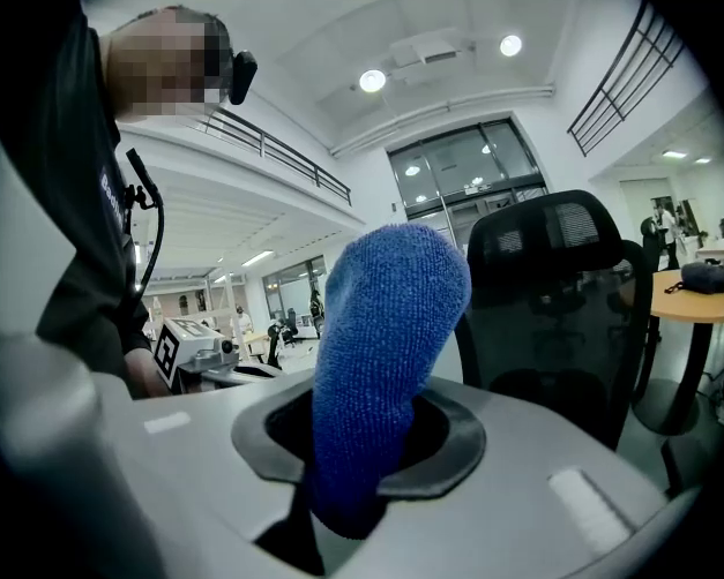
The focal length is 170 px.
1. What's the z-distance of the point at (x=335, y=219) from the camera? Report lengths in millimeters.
Its depth is about 3095 mm.
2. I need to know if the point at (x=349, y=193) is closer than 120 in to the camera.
No.
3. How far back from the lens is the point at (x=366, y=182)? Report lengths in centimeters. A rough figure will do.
The depth is 401 cm.
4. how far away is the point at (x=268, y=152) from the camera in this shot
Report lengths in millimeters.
Approximately 1966 mm.
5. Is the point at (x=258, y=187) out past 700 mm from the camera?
Yes.
